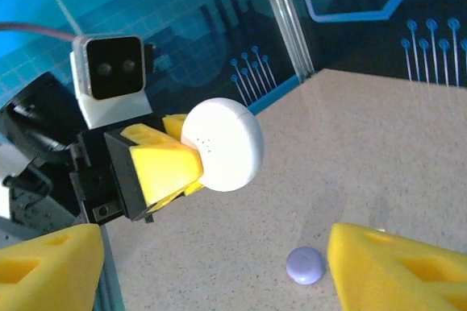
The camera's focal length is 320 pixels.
Is the case @ [224, 144] inside 3 cm of the manipulator's finger tips?
1. Yes
2. No
Answer: 2.
